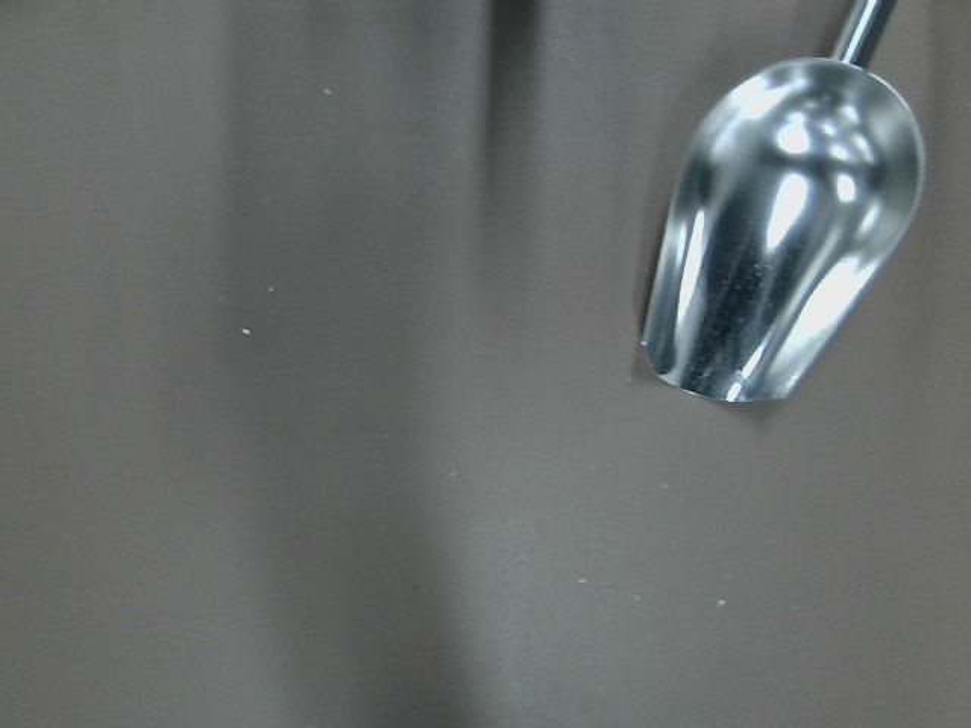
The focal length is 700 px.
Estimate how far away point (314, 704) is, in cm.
33.8
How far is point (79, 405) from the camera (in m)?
0.33
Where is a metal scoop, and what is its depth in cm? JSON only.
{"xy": [800, 185], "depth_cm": 29.6}
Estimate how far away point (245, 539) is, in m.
0.33
